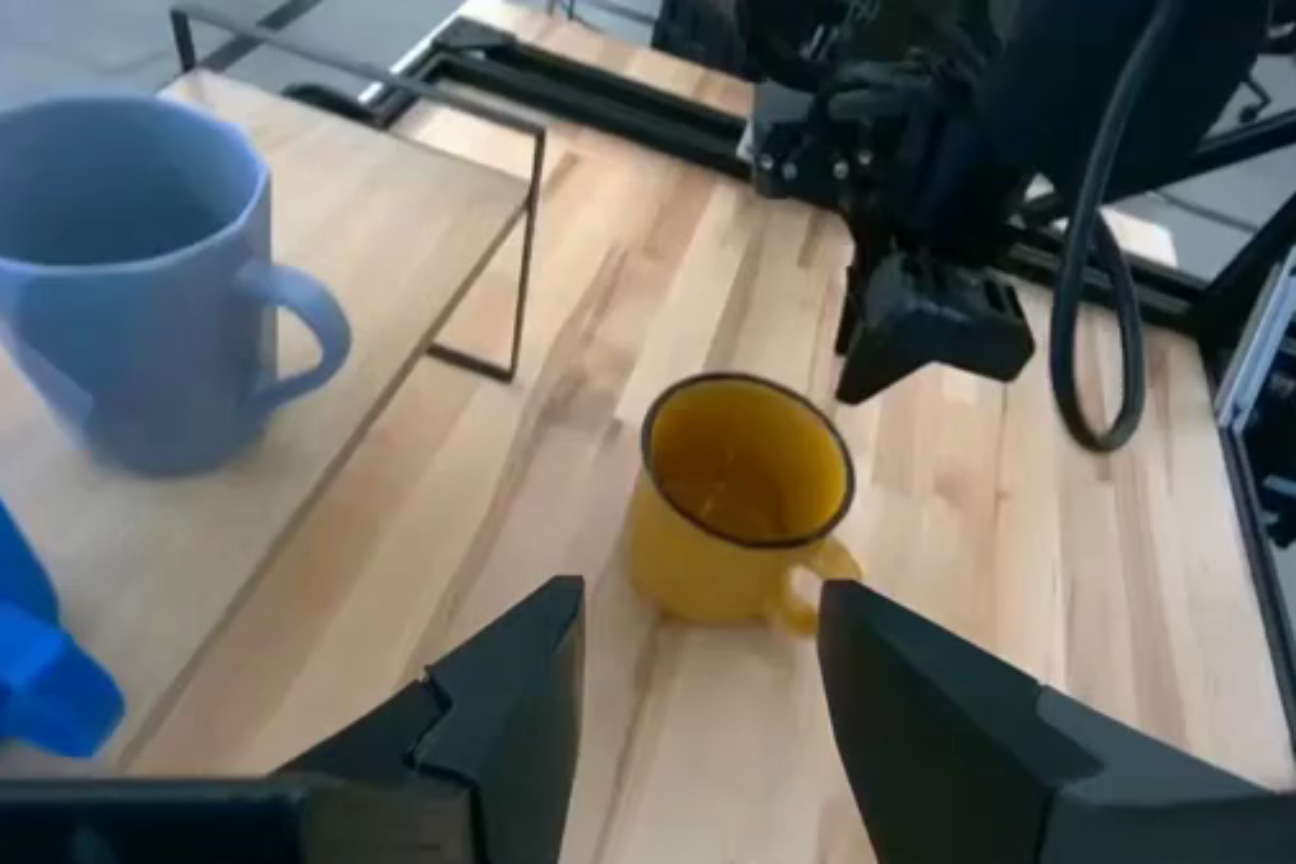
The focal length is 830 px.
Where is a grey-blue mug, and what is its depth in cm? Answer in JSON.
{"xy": [93, 195], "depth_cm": 25.7}
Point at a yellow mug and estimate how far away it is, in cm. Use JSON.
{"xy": [745, 486], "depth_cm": 51.7}
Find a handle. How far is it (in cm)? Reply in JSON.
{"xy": [14, 648], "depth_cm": 17.0}
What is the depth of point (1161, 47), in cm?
21.5
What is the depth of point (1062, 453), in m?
0.673
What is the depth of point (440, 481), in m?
0.512
